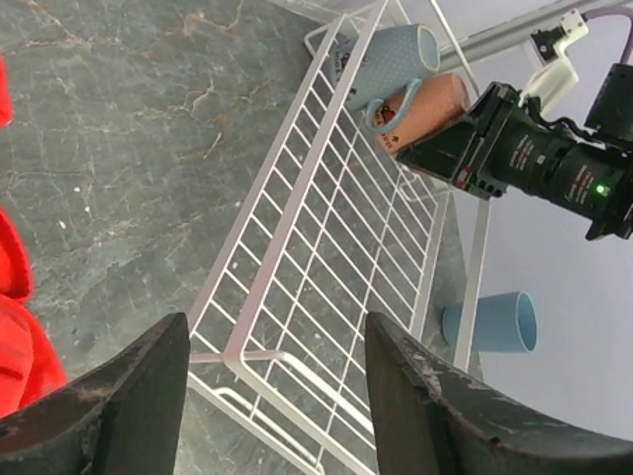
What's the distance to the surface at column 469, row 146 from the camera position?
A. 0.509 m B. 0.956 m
A. 0.509 m
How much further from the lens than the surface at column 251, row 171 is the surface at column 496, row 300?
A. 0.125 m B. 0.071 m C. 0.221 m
C. 0.221 m
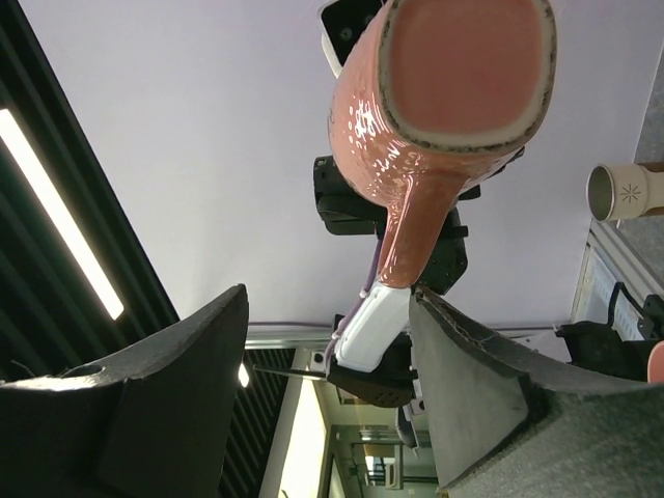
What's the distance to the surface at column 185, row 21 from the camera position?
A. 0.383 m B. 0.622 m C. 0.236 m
B. 0.622 m
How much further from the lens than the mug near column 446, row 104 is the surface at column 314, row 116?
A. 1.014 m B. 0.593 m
B. 0.593 m
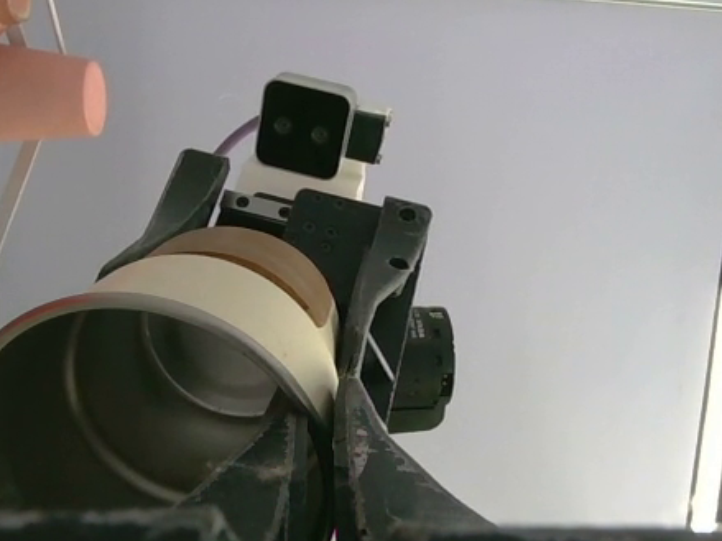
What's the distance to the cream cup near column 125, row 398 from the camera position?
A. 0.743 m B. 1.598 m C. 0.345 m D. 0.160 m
D. 0.160 m
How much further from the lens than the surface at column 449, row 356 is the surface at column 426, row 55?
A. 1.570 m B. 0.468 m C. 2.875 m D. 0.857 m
B. 0.468 m
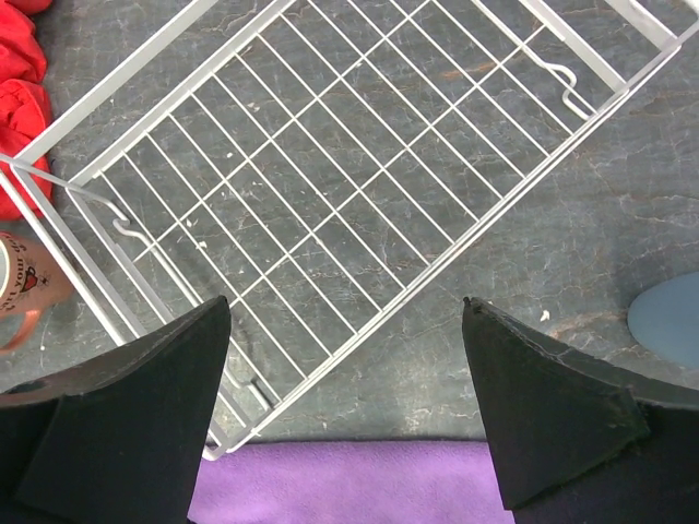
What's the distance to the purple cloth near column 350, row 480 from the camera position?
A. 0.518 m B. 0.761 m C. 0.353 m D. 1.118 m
C. 0.353 m
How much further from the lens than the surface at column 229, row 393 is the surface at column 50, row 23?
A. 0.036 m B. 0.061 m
B. 0.061 m
